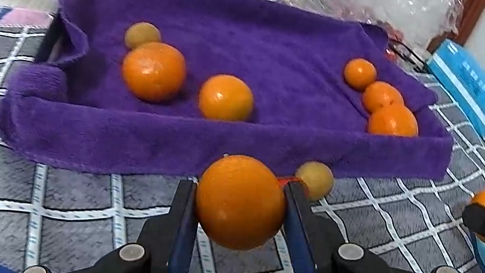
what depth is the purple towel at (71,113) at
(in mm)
139

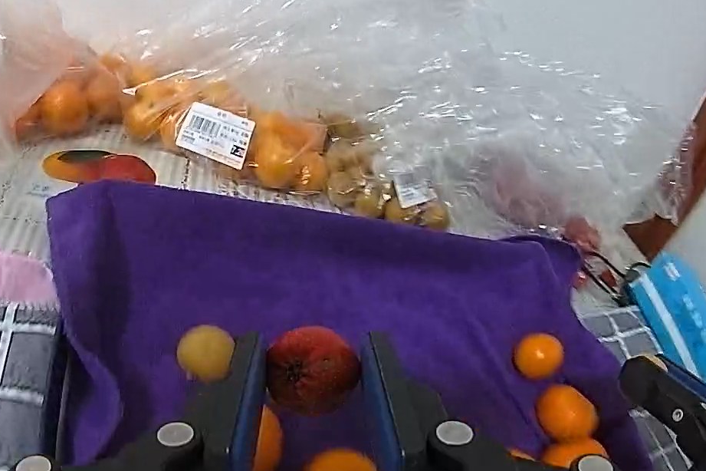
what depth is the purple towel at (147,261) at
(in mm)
249

